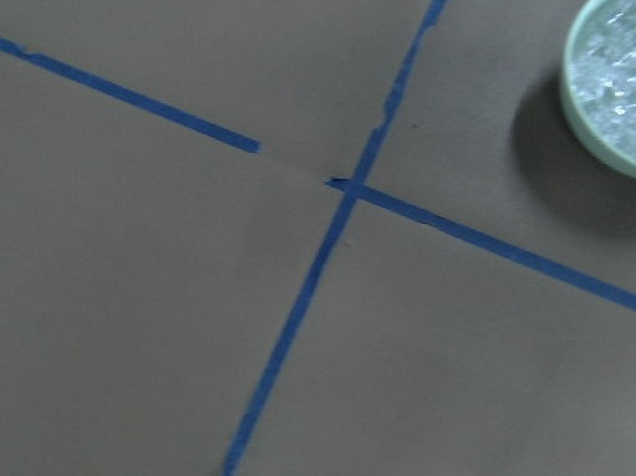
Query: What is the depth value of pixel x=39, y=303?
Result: Roughly 39.3 cm
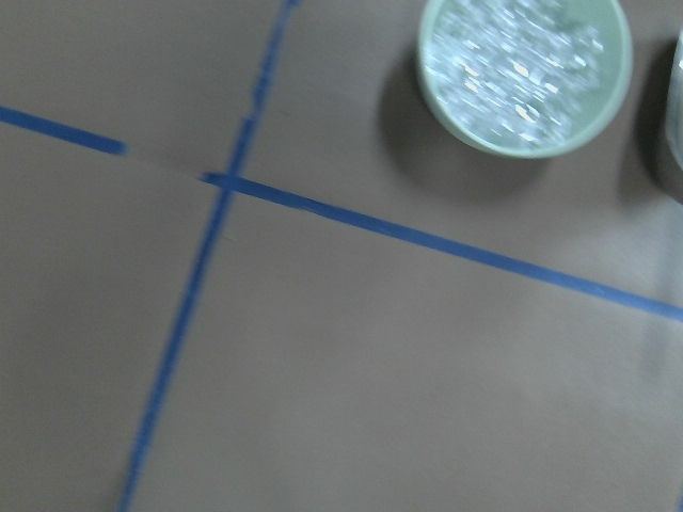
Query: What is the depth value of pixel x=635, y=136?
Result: Roughly 39.4 cm
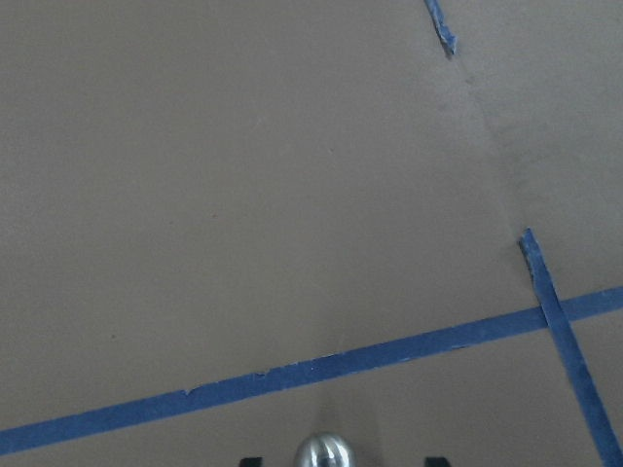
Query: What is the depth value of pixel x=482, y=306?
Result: Roughly 20.9 cm
